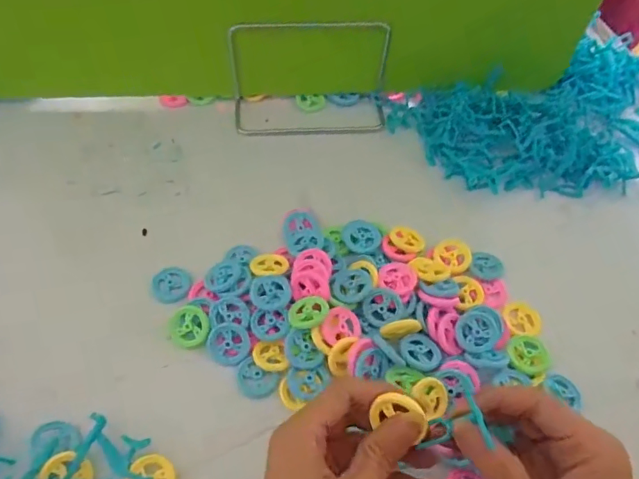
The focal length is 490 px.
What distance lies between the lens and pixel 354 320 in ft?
1.157

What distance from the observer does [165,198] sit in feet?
1.431

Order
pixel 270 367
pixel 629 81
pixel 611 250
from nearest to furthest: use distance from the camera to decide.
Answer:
pixel 270 367 < pixel 611 250 < pixel 629 81

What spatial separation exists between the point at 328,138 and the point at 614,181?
27.0 centimetres

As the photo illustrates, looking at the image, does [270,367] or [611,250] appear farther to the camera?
[611,250]

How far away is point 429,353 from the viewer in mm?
354

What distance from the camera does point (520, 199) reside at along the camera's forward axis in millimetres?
451

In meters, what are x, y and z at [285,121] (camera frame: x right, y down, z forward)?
(-0.035, -0.120, 0.503)

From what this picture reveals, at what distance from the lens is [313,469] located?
0.231 meters

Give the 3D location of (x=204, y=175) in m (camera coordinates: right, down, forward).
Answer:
(-0.108, -0.060, 0.460)

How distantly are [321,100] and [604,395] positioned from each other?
366 mm

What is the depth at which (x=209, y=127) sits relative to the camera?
19.21 inches

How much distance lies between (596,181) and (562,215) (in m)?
0.048

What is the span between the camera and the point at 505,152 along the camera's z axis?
464 millimetres

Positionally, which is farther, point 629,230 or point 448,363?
point 629,230

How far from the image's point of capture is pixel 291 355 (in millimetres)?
341

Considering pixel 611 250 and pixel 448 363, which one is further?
pixel 611 250

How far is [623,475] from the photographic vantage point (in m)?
0.235

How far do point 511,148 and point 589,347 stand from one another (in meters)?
0.189

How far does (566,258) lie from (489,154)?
116mm

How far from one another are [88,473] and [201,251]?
0.594ft

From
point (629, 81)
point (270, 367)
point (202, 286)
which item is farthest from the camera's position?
point (629, 81)

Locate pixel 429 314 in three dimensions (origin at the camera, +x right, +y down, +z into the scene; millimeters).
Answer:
(80, 54, 359)
